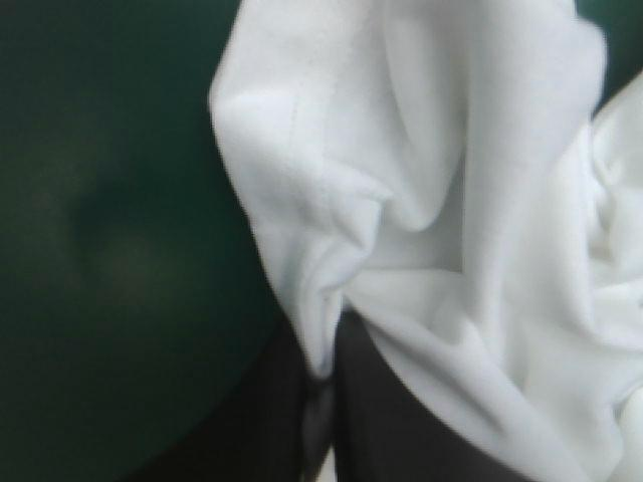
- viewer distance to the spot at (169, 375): 13 cm
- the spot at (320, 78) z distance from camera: 10 cm
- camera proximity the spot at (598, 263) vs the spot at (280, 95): The spot at (280, 95)
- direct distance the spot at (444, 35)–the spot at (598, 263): 7 cm
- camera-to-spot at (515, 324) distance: 12 cm
